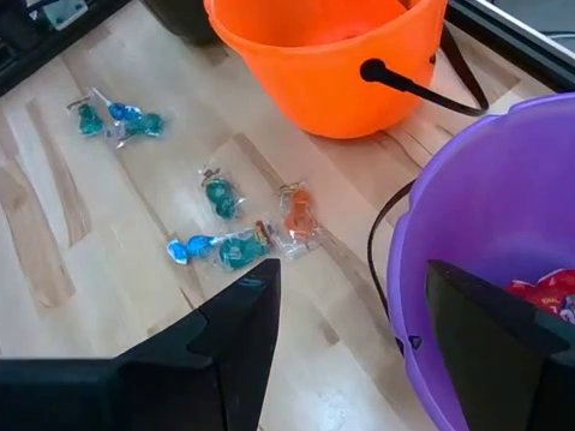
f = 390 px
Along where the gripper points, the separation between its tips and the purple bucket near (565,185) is 13.0 cm.
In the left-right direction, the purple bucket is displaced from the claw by 13.4 cm right.
